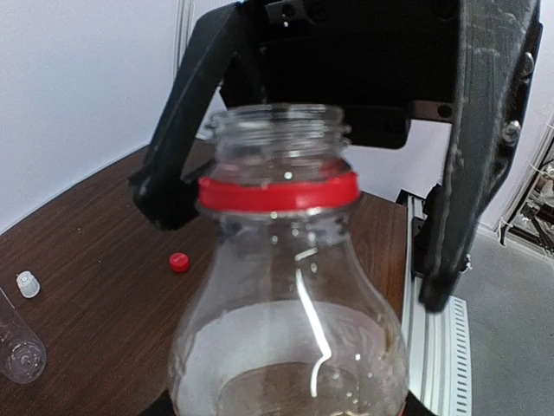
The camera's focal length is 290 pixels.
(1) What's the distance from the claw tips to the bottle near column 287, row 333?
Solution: ~0.041 m
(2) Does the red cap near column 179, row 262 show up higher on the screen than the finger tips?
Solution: yes
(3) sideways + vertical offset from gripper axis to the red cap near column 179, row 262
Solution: left: 0.161 m, then down: 0.145 m
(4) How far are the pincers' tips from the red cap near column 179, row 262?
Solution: ~0.357 m
